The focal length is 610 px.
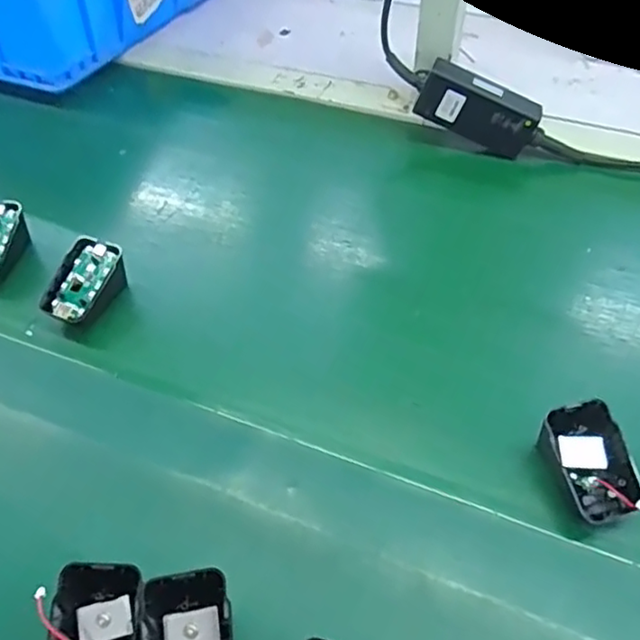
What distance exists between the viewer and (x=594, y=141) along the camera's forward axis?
2.109 ft

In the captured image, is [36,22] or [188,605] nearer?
[188,605]

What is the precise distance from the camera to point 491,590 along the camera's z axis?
1.130ft

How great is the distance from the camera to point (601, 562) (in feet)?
1.18

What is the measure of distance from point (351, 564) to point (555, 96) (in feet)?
1.94

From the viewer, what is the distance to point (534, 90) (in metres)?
0.72

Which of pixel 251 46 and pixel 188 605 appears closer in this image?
pixel 188 605

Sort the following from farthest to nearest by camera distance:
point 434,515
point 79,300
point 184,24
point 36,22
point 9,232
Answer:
1. point 184,24
2. point 36,22
3. point 9,232
4. point 79,300
5. point 434,515

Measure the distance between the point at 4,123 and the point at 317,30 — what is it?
467mm

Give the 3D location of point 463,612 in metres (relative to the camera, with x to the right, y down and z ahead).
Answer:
(0.079, 0.160, 0.336)

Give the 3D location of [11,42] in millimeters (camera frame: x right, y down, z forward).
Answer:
(-348, -312, 692)

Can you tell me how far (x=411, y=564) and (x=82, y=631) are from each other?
0.591 feet

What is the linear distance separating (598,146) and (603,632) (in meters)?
0.48

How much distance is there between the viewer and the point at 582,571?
1.164 feet

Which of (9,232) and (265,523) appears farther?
(9,232)

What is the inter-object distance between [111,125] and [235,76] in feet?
0.57

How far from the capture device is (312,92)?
2.329ft

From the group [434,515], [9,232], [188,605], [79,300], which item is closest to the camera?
[188,605]

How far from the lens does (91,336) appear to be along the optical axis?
0.49 metres

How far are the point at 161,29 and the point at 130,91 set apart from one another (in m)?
0.13

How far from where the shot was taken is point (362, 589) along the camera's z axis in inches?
13.44

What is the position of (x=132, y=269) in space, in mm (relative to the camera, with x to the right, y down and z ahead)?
(-161, -43, 528)

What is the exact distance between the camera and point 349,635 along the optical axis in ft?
1.08
